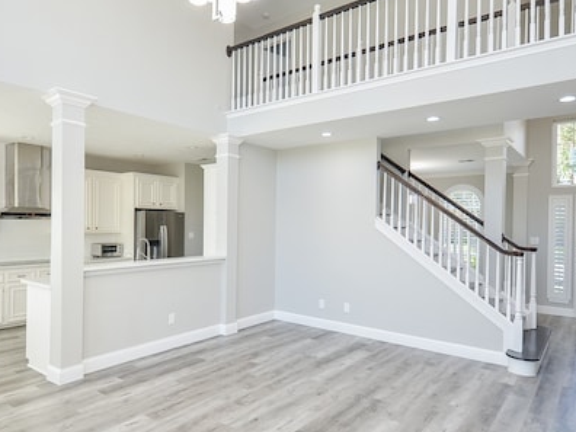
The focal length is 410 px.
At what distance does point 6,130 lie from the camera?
495 cm

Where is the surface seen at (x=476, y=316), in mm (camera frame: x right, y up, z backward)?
(2079, -1128, -4701)

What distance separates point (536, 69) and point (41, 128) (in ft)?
16.8

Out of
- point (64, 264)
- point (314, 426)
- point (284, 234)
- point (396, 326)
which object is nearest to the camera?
point (314, 426)

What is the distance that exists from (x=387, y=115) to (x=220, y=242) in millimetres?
2591

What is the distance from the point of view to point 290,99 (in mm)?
4845

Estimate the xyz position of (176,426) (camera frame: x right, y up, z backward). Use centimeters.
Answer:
(-81, -153, -287)

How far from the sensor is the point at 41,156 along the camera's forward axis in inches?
234

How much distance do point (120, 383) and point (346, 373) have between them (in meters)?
2.19

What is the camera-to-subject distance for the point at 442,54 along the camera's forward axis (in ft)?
17.7

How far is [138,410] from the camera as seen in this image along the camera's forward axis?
309 centimetres

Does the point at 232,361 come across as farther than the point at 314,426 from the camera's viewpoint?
Yes

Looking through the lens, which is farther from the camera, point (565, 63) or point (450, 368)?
point (450, 368)

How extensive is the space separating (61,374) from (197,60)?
3.75 m

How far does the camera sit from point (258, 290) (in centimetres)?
601

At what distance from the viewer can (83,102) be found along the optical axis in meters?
3.78

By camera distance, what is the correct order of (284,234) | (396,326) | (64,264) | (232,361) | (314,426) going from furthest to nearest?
(284,234) > (396,326) > (232,361) > (64,264) > (314,426)

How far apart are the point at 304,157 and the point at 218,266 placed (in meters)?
2.03

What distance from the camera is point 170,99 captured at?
4703 millimetres

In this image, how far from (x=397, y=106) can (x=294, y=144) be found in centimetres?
205

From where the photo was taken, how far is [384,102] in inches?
165

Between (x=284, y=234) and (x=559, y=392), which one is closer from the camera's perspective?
(x=559, y=392)

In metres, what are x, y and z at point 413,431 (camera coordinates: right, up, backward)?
(0.90, -1.56, -2.98)
